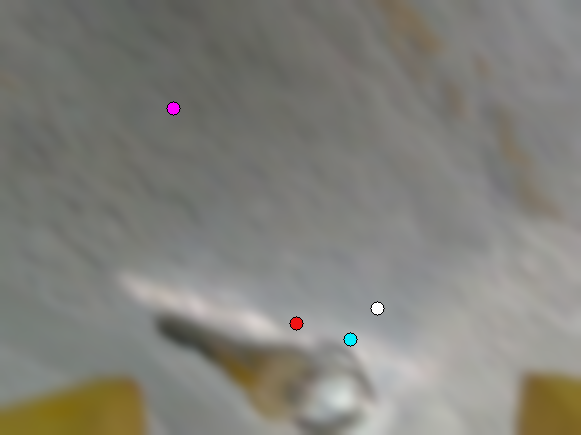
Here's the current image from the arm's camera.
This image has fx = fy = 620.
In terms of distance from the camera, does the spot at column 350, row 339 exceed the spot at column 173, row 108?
yes

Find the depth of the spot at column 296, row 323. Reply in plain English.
14 centimetres, roughly.

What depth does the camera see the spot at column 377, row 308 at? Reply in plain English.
Estimated at 15 centimetres.

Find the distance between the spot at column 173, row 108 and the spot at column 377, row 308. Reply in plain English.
They're about 7 centimetres apart.

